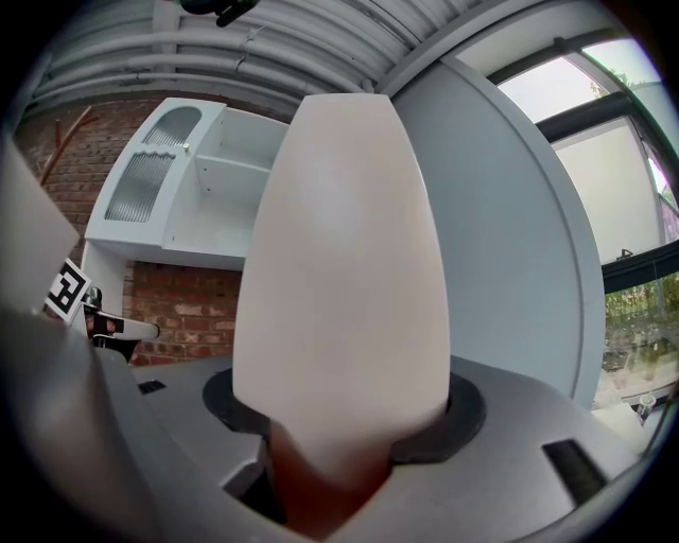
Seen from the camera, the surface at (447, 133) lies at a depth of 627 millimetres.
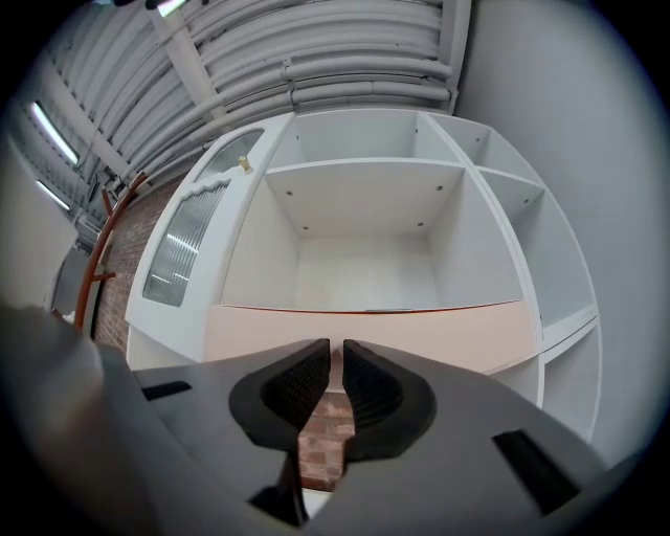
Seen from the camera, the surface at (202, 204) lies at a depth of 250 millimetres.
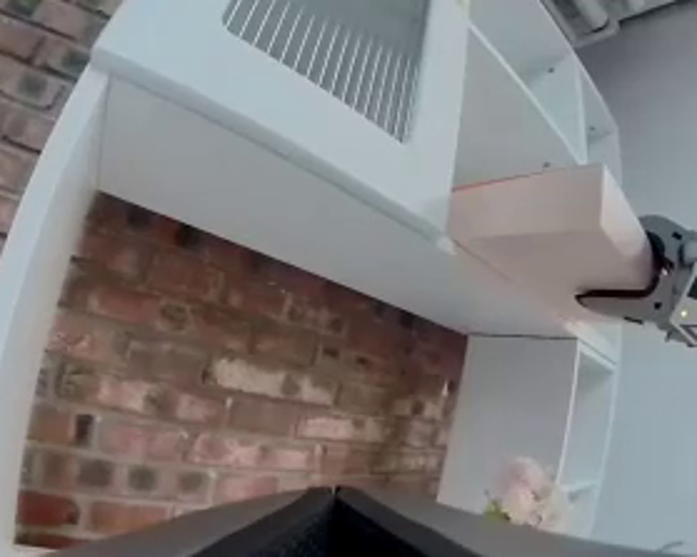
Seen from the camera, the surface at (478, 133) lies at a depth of 643 millimetres.
